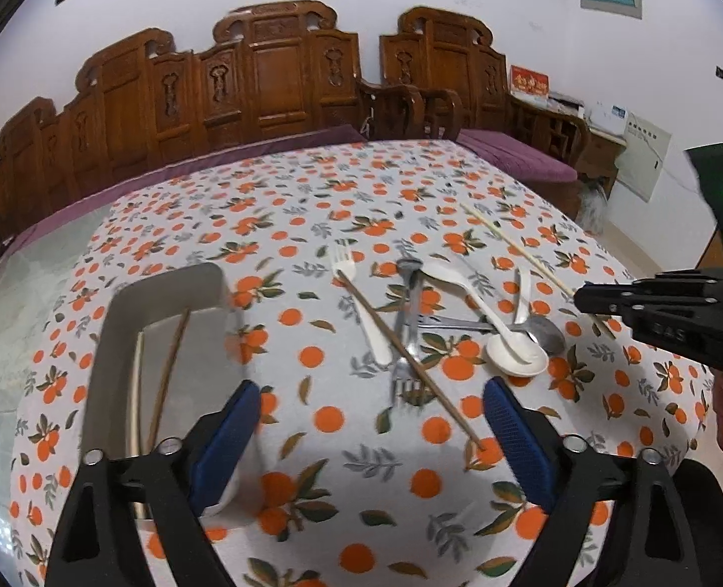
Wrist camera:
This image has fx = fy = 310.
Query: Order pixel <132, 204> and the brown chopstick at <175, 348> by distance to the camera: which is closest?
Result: It looks like the brown chopstick at <175, 348> is nearer.
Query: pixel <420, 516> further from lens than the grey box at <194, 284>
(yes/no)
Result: no
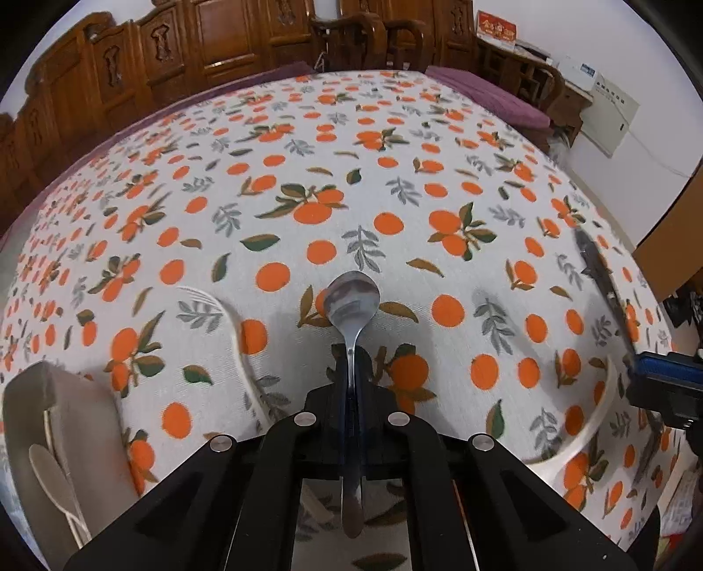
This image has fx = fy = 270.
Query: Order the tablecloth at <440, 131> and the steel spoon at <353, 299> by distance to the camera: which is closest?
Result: It looks like the steel spoon is nearer.
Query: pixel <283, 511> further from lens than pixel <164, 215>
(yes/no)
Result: no
